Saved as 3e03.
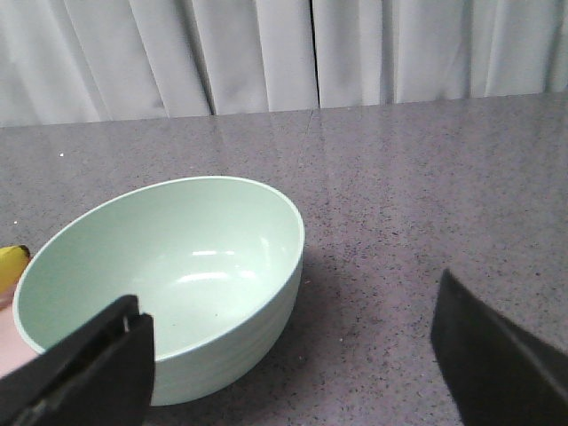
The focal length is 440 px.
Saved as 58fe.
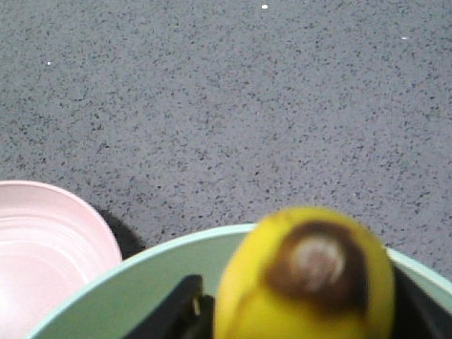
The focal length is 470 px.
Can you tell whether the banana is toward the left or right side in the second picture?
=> right
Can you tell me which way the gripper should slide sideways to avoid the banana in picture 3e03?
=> right
